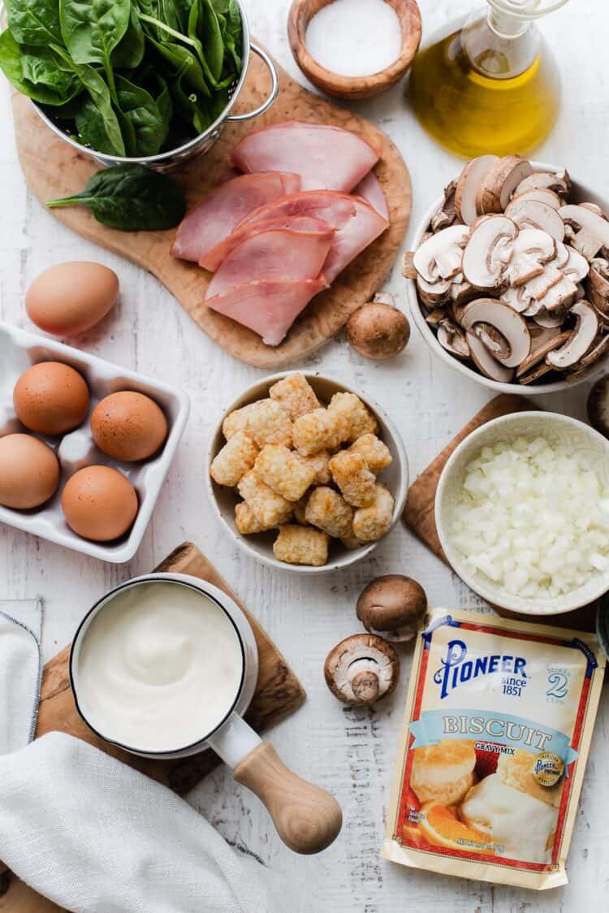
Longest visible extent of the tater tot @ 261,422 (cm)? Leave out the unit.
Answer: 3.7
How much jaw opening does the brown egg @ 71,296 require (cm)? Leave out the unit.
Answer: 4.2
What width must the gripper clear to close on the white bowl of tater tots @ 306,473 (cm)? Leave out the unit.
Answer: 11.1
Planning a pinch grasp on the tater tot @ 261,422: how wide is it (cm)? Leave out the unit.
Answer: 2.6
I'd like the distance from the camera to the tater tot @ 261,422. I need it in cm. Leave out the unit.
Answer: 76.4
